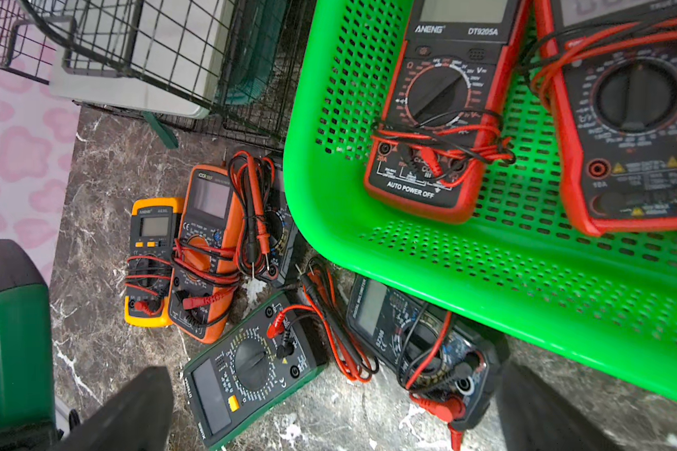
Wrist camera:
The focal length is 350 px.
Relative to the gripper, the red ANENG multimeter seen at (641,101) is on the right.
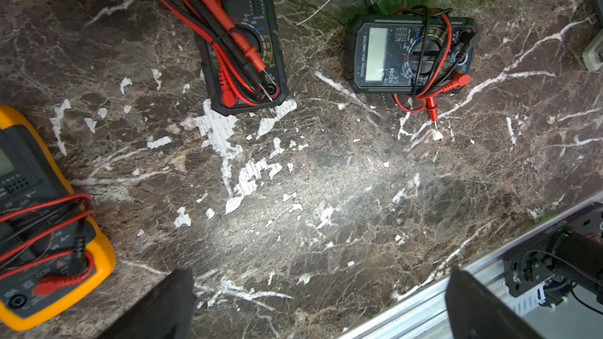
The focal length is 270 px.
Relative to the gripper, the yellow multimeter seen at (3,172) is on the left.
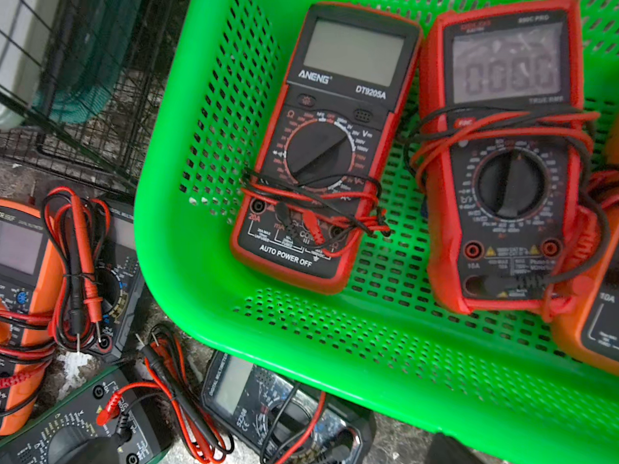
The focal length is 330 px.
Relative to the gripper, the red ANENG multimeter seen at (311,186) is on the right.
